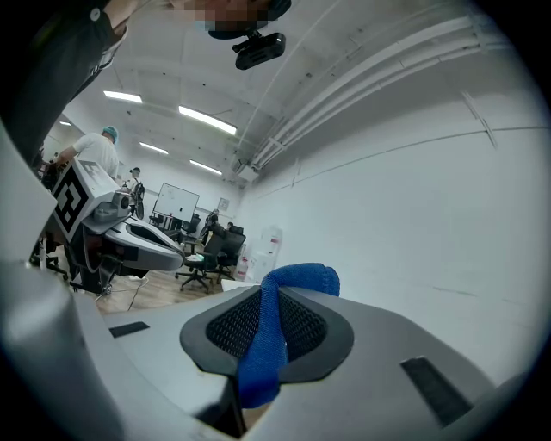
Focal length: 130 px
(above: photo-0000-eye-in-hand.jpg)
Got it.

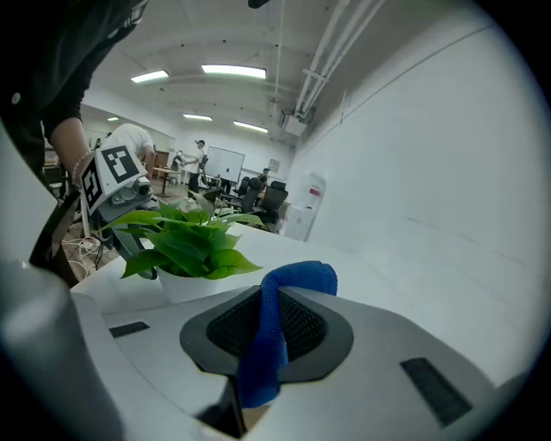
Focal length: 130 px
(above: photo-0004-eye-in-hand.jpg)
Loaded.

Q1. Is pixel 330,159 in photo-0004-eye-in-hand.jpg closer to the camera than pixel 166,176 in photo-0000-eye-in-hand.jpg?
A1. Yes

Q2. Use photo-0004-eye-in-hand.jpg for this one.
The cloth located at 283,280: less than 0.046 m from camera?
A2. No

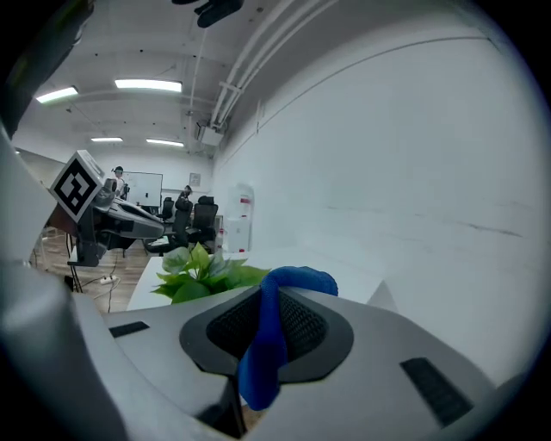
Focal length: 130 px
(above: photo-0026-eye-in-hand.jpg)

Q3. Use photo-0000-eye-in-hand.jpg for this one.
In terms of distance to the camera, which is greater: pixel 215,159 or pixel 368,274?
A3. Pixel 215,159

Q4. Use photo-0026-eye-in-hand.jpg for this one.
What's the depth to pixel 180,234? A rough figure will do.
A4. 1.6 m

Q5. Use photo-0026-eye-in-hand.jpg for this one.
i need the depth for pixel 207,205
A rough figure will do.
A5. 2.3 m

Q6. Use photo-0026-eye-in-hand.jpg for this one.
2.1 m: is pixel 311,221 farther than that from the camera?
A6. No

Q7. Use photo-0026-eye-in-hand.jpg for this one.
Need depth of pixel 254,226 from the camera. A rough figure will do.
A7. 1.7 m

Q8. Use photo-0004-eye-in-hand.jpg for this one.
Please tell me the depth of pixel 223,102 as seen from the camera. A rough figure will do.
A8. 3.5 m

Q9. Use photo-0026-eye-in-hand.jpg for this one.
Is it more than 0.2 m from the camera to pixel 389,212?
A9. Yes

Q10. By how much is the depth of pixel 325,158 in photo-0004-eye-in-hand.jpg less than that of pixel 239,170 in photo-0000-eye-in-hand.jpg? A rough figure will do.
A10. 2.2 m

